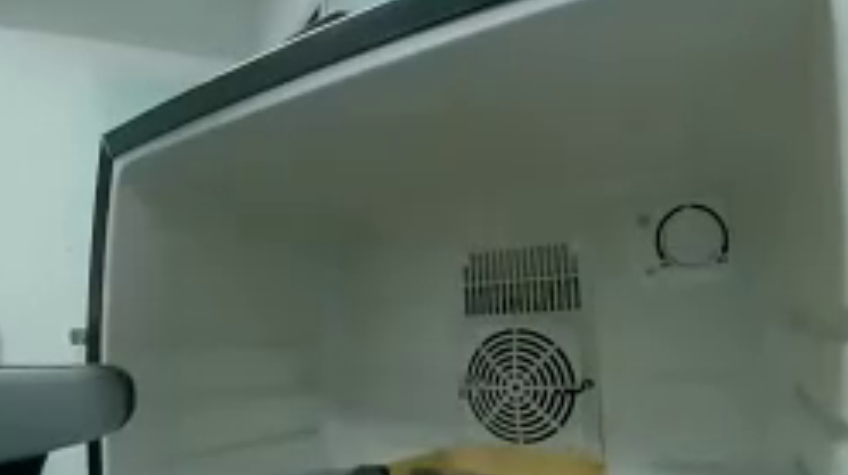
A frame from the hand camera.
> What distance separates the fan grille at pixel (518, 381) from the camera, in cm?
34.6 centimetres.
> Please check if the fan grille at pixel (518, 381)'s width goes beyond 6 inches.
No.
